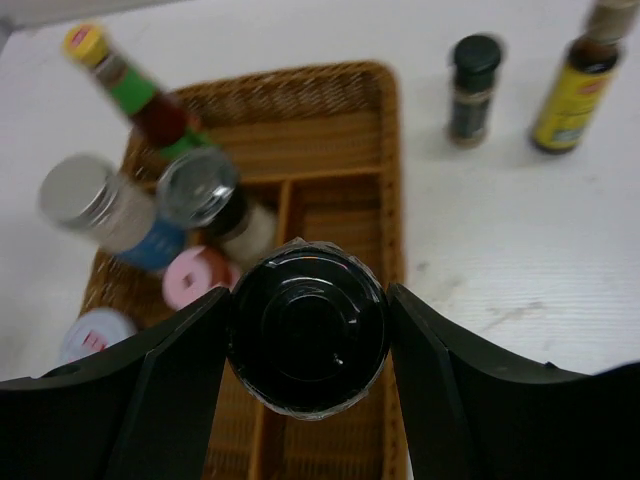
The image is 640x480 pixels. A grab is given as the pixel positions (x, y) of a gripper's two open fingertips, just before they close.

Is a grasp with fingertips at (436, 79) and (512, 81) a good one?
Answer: Yes

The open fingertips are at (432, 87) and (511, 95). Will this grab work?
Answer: Yes

